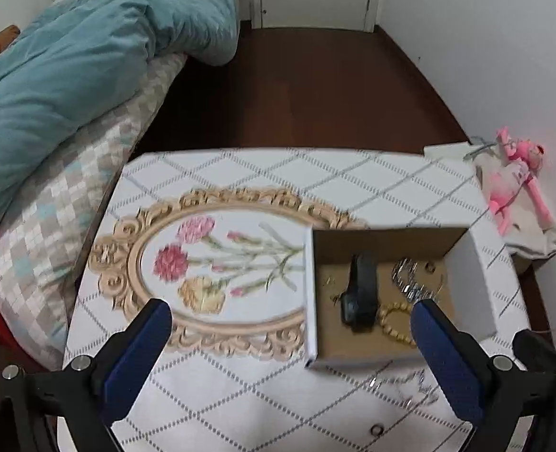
| the spot at pixel x=322, y=249 depth | 29 cm |
| the spot at pixel x=90, y=255–the spot at pixel x=432, y=25 distance | 160 cm |
| camera-to-spot at pixel x=90, y=255 distance | 32 cm |
| depth gap the spot at pixel x=222, y=97 vs the spot at pixel x=321, y=165 | 85 cm |
| depth reading for the spot at pixel x=432, y=25 | 103 cm |
